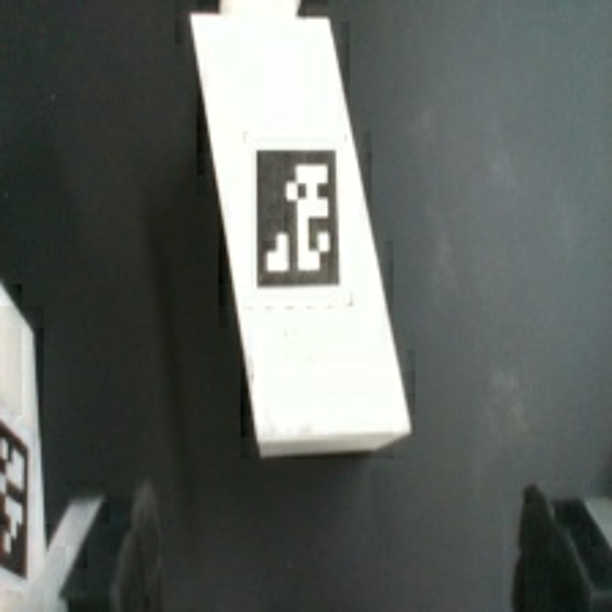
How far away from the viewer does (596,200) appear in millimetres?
153

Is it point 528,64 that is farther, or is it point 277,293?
point 528,64

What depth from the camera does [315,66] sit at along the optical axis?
0.112 metres

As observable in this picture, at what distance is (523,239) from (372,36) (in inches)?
2.58

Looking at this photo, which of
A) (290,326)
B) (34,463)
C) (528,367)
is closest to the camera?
(290,326)

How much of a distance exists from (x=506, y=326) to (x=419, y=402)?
0.111ft

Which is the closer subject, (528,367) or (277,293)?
(277,293)

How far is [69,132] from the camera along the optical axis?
5.50 inches

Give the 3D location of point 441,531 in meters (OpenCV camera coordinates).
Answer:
(0.040, 0.039, 0.132)

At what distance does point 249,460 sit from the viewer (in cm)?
13.0

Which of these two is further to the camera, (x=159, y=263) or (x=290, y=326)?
(x=159, y=263)

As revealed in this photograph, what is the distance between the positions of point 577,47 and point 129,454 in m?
0.176

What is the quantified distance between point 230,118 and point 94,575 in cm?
6.5

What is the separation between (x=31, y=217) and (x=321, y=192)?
0.307ft

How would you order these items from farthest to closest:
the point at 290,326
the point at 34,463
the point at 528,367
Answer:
1. the point at 528,367
2. the point at 34,463
3. the point at 290,326

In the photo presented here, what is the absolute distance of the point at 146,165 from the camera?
14.0 centimetres

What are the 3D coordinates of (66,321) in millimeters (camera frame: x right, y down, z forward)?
(-73, 3, 131)

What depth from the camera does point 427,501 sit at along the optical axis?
0.133 m

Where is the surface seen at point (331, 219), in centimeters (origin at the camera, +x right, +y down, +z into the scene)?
(0.5, -1.1, 10.6)

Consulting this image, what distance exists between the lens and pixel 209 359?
0.133 meters

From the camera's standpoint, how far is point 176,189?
140 mm

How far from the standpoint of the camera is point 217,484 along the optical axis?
0.128m
